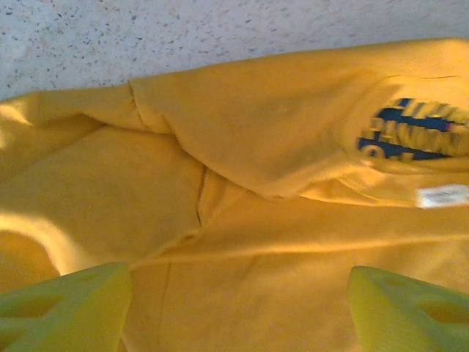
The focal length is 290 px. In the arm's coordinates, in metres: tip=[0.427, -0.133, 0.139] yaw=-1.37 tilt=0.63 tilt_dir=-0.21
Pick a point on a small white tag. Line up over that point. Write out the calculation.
Small white tag: at (451, 194)
Going straight down, the gripper lands at: (195, 240)
Error right in the picture ~ 0.233 m
Error up in the picture ~ 0.034 m
Picture right, in the arm's axes = (cos(yaw), sin(yaw)) = (cos(-1.37), sin(-1.37)) = (0.199, -0.980)
Picture up, in the arm's axes = (-sin(yaw), cos(yaw)) = (0.980, 0.199)
Move = error right * picture right + error up * picture up = 0.233 * (0.199, -0.980) + 0.034 * (0.980, 0.199) = (0.080, -0.222) m
New position = tip + move = (0.427, -0.133) + (0.080, -0.222) = (0.507, -0.355) m
Distance to move = sqrt(0.080**2 + (-0.222)**2) = 0.236 m
Lined up to begin with (within 0.02 m)? 0.236 >= 0.02, so no
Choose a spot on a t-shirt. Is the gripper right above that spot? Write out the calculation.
T-shirt: at (246, 180)
Going straight down, the gripper lands at: (195, 240)
Error right in the picture ~ 0.033 m
Error up in the picture ~ 0.042 m
Picture right, in the arm's axes = (cos(yaw), sin(yaw)) = (cos(-1.37), sin(-1.37)) = (0.199, -0.980)
Picture up, in the arm's axes = (-sin(yaw), cos(yaw)) = (0.980, 0.199)
Move = error right * picture right + error up * picture up = 0.033 * (0.199, -0.980) + 0.042 * (0.980, 0.199) = (0.048, -0.024) m
New position = tip + move = (0.427, -0.133) + (0.048, -0.024) = (0.475, -0.157) m
Distance to move = sqrt(0.048**2 + (-0.024)**2) = 0.054 m
Lined up (within 0.02 m)? 0.054 >= 0.02, so no
